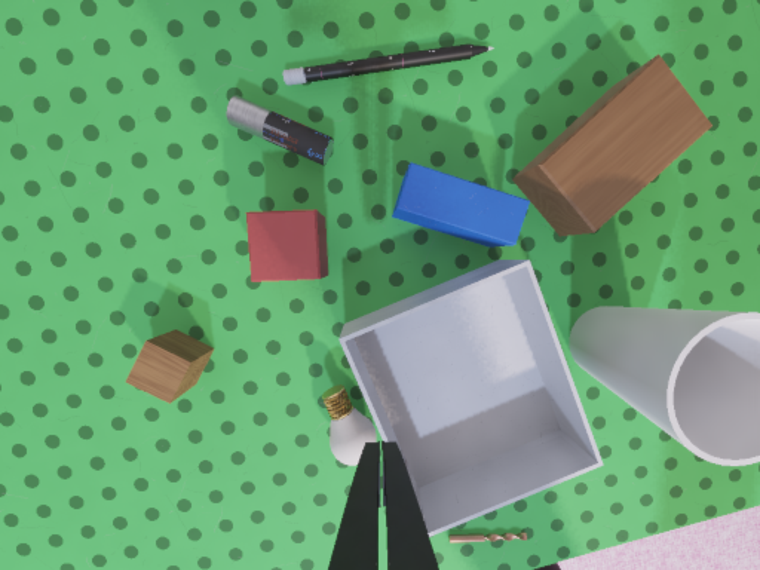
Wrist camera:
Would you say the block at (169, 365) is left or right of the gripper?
From what I can see, left.
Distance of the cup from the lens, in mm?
187 mm, roughly.
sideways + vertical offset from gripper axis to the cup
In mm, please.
Correction is 194 mm to the right and 13 mm up.
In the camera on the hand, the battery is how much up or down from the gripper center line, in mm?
Shift 166 mm up to line up.
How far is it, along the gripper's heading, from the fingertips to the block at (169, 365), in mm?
Estimated 66 mm.
